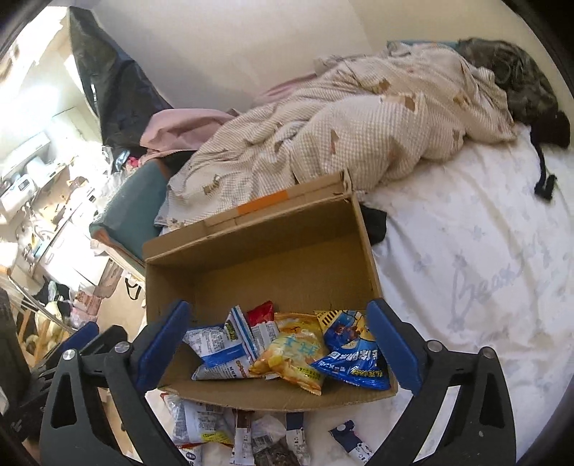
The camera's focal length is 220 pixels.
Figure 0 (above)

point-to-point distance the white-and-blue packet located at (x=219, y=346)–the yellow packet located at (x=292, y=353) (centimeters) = 10.1
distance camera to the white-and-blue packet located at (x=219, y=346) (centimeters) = 24.9
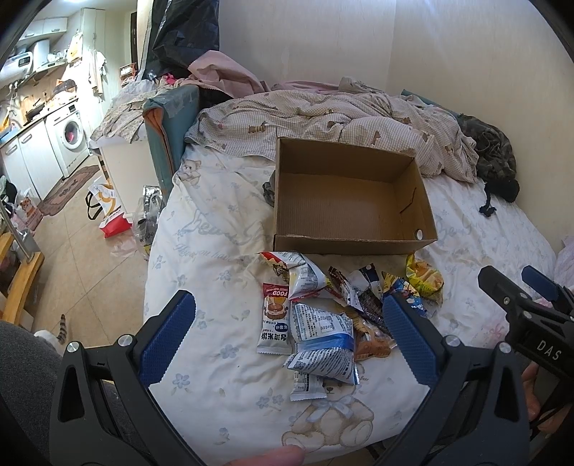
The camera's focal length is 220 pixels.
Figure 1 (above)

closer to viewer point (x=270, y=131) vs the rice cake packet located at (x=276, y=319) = rice cake packet located at (x=276, y=319)
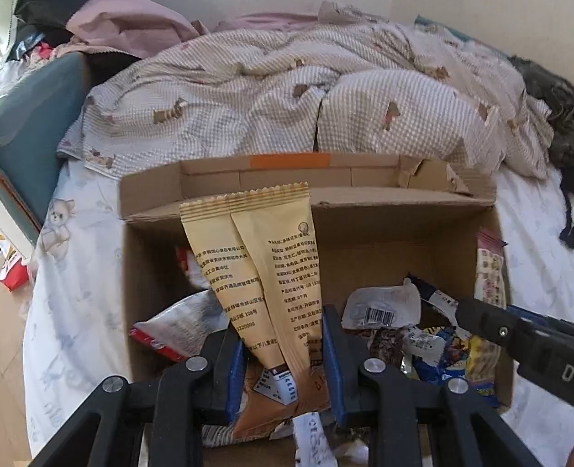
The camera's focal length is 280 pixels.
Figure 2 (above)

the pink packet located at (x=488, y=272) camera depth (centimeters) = 13.4
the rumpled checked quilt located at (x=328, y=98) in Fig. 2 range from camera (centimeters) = 39.7
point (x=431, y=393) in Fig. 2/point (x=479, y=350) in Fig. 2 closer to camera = point (x=431, y=393) in Fig. 2
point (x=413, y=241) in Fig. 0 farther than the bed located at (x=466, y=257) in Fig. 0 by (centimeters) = 6.2
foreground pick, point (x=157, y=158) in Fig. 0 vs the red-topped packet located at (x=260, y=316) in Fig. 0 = red-topped packet located at (x=260, y=316) in Fig. 0
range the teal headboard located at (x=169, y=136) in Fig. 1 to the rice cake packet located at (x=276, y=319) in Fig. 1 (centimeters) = 53.3
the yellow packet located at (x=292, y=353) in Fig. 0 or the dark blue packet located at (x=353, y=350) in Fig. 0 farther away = yellow packet
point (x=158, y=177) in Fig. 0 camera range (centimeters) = 76.4
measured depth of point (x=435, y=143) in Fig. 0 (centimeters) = 31.1
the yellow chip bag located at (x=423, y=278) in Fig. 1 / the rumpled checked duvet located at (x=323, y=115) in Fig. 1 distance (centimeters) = 64.5
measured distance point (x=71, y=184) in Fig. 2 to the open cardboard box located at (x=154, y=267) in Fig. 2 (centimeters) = 37.2
